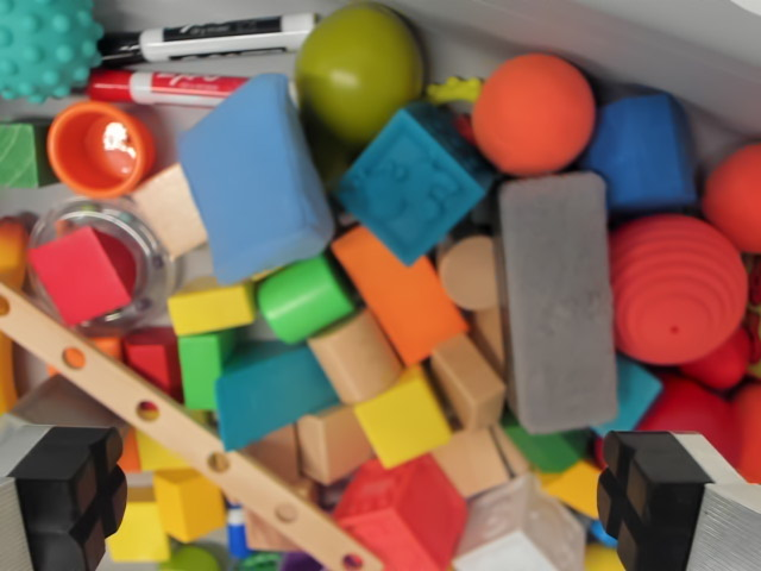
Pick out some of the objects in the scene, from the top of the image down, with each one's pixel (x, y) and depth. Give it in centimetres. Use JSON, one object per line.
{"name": "teal spiky ball", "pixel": [49, 48], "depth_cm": 29.3}
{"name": "orange ball", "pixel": [535, 114], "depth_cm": 28.3}
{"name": "orange cup", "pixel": [98, 150], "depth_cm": 35.1}
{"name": "teal textured cube", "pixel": [419, 177], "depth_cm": 28.3}
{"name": "orange ball", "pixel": [731, 200], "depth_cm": 31.9}
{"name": "green cylinder block", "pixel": [307, 296], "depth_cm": 34.3}
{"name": "gray rectangular block", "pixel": [557, 296], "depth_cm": 30.1}
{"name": "orange rectangular block", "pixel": [412, 306], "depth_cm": 35.9}
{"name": "orange rectangular block", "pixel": [109, 346], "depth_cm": 36.3}
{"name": "teal textured cube", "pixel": [202, 357], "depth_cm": 34.4}
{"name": "wooden strip with holes", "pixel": [107, 381], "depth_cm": 34.4}
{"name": "teal textured cube", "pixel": [264, 388], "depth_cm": 35.4}
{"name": "orange rectangular block", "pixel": [477, 395], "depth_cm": 33.4}
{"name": "orange rectangular block", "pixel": [278, 451], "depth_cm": 38.3}
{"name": "orange rectangular block", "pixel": [130, 459], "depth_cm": 38.0}
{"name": "orange rectangular block", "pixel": [472, 462], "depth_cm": 38.5}
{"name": "orange rectangular block", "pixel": [260, 535], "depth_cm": 39.6}

